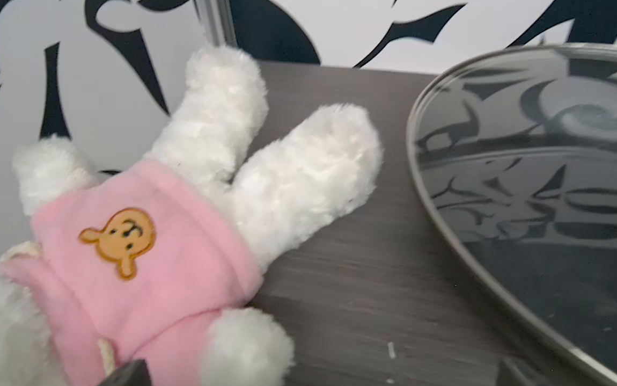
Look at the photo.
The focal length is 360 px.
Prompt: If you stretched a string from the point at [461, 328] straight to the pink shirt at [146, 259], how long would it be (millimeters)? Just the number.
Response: 200

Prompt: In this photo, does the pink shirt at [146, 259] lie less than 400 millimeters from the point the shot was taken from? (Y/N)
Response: Y

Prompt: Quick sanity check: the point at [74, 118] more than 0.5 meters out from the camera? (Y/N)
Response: N

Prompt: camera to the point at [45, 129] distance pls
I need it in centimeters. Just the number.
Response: 32.1

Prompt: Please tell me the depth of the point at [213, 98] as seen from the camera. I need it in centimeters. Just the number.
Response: 26.4

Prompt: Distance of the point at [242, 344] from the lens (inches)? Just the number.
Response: 6.6

